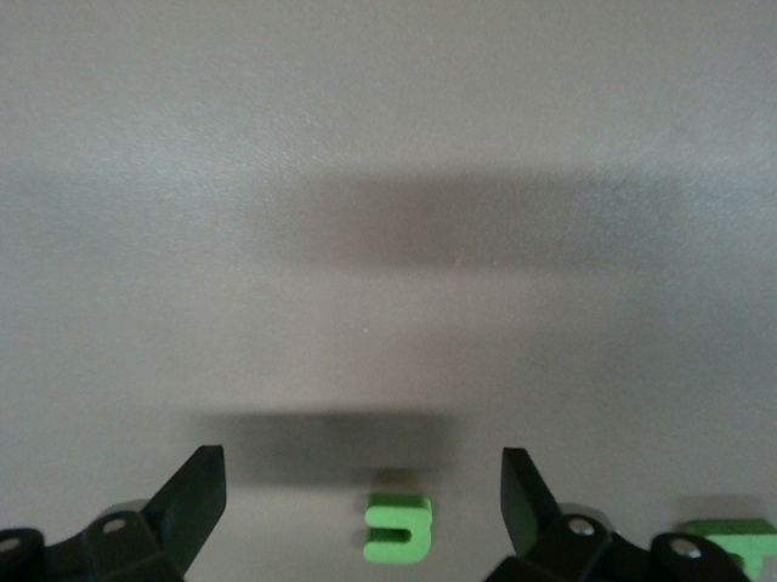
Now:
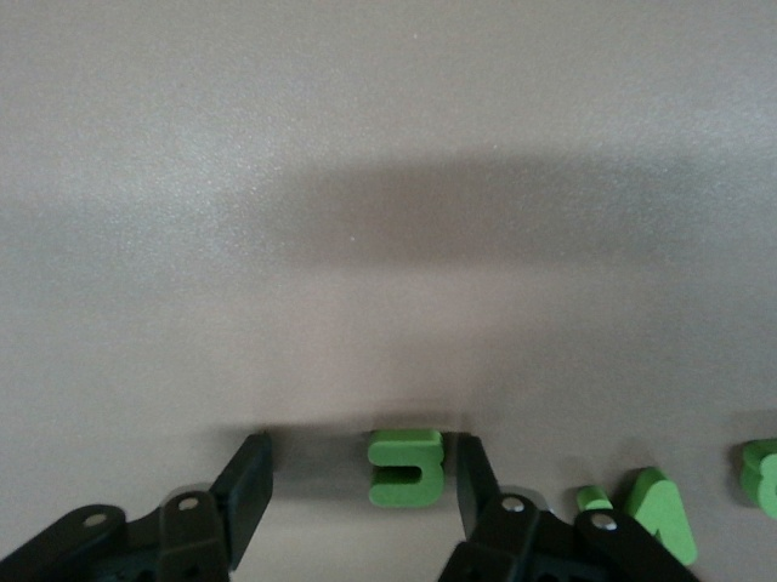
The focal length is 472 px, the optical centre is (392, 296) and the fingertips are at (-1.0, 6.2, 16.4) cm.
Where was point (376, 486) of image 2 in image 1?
[370, 544]
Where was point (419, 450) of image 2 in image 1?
[410, 515]
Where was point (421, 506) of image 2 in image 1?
[409, 563]
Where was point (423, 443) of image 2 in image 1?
[414, 509]
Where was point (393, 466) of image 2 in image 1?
[386, 527]
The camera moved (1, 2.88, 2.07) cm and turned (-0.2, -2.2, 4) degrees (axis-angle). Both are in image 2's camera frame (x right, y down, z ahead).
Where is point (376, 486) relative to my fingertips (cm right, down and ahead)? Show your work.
Match in image 1: (370, 544)
Lens distortion: small
Without the rotation = (370, 544) rotated by (0.2, 2.2, -4) degrees = (405, 542)
Disparity in y = 542 - 486 = 56 px
Pixels from centre = 542 - 296 = 246 px
Depth = (focal length × move down - pixels from centre × move ahead) / disparity = (472 × 2.88 - 246 × 2.07) / 56 = (1359.36 - 509.22) / 56 = 850.14 / 56 = 15.2 cm
Right of the camera = (x - centre x) × depth / focal length = (376 - 392) × 15.2 / 472 = -0.5 cm
Down from the camera = (y - centre y) × depth / focal length = (486 - 296) × 15.2 / 472 = 6.1 cm
From the fingertips = (right, down, depth) - fingertips = (-0.5, 6.1, 15.2) - (-1.0, 6.2, 16.4) = (0.5, -0.1, -1.2) cm
Between the fingers? yes
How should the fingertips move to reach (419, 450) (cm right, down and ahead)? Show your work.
Match in image 1: (410, 515)
Lens distortion: small
Without the rotation = (410, 515) rotated by (0.2, 2.2, -4) degrees = (443, 511)
Disparity in y = 511 - 450 = 61 px
Pixels from centre = 511 - 296 = 215 px
Depth = (focal length × move down - pixels from centre × move ahead) / disparity = (472 × 2.88 - 215 × 2.07) / 61 = (1359.36 - 445.05) / 61 = 914.31 / 61 = 15.0 cm
Right of the camera = (x - centre x) × depth / focal length = (419 - 392) × 15.0 / 472 = 0.9 cm
Down from the camera = (y - centre y) × depth / focal length = (450 - 296) × 15.0 / 472 = 4.9 cm
From the fingertips = (right, down, depth) - fingertips = (0.9, 4.9, 15.0) - (-1.0, 6.2, 16.4) = (1.9, -1.3, -1.4) cm
Between the fingers? maybe
